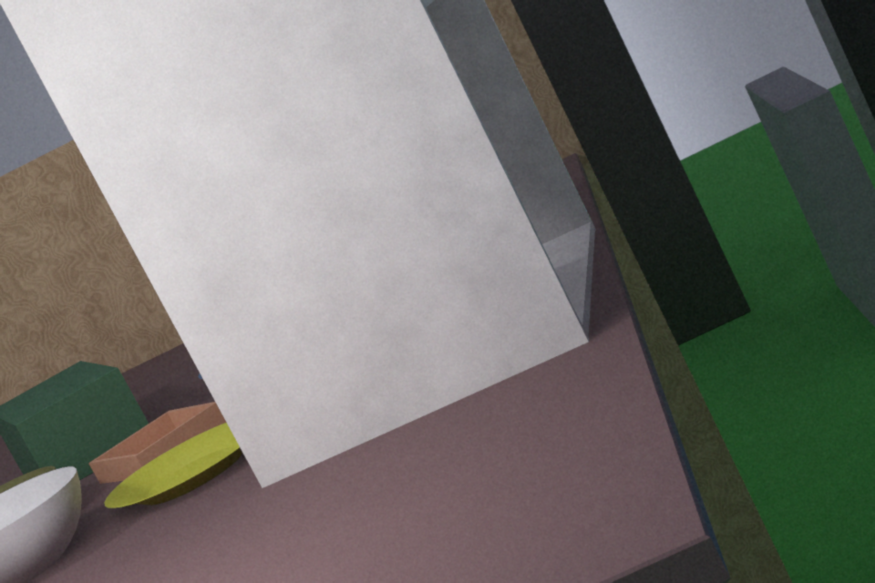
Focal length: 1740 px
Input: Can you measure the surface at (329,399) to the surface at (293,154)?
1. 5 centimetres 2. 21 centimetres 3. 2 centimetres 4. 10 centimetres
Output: 2
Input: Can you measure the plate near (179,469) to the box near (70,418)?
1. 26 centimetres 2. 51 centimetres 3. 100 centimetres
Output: 1
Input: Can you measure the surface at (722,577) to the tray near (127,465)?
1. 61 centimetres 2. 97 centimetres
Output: 2
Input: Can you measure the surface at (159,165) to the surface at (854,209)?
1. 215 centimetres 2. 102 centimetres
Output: 1
